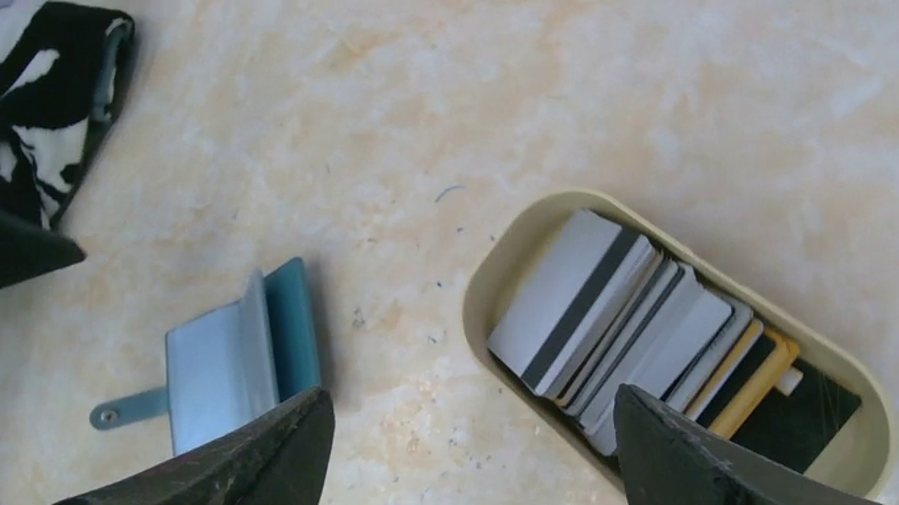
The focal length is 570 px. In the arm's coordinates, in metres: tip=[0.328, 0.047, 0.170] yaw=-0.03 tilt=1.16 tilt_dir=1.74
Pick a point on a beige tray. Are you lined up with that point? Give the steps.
Beige tray: pixel (849, 466)
Where the gripper would land if lowered straight down: (590, 425)
Offset right in the picture ~ 0.103 m
Offset up in the picture ~ -0.018 m
Picture right, in the arm's axes = (cos(yaw), sin(yaw)) = (cos(-0.03), sin(-0.03)) = (1.000, -0.030)
Picture up, in the arm's axes = (-sin(yaw), cos(yaw)) = (0.030, 1.000)
Move = offset right * picture right + offset up * picture up = 0.103 * (1.000, -0.030) + (-0.018) * (0.030, 1.000) = (0.102, -0.021) m
Target = tip + move = (0.328, 0.047) + (0.102, -0.021) = (0.430, 0.026) m
Length of the move = sqrt(0.102**2 + (-0.021)**2) = 0.104 m
Lined up (within 0.02 m)? 0.104 >= 0.02, so no
